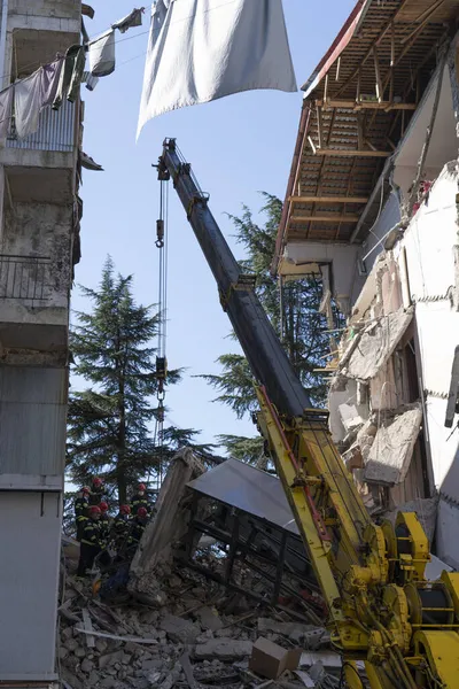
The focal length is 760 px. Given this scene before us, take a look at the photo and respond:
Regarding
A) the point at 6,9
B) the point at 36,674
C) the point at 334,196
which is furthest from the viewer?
the point at 334,196

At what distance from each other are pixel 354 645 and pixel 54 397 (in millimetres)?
6636

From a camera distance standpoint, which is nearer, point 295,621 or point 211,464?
point 295,621

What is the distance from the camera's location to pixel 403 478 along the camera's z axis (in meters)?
16.2

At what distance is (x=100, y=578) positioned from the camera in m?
15.3

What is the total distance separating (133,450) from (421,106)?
16094 mm

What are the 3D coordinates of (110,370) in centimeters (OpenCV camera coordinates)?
(-452, 98, 2900)

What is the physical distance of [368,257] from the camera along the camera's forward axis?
23.8 m

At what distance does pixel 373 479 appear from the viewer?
16.8m

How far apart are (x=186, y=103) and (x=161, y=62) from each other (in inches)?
42.9

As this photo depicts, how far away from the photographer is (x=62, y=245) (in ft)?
44.2

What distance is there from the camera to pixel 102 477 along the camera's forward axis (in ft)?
90.5

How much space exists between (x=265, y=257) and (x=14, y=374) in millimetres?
20711

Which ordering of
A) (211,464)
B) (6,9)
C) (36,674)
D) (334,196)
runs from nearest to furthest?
(36,674)
(6,9)
(211,464)
(334,196)

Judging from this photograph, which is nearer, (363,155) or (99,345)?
(363,155)

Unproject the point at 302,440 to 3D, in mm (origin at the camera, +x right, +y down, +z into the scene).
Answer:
(1149, 1511, 12008)

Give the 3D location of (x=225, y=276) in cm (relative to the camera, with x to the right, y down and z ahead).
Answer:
(-8, -143, 1597)

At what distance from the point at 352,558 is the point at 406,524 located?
1.12 metres

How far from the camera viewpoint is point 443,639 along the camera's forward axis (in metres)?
7.70

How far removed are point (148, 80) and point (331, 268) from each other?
14584 mm

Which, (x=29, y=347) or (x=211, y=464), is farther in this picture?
(x=211, y=464)

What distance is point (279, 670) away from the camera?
1156cm

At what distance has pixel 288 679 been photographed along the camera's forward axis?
11.7 meters
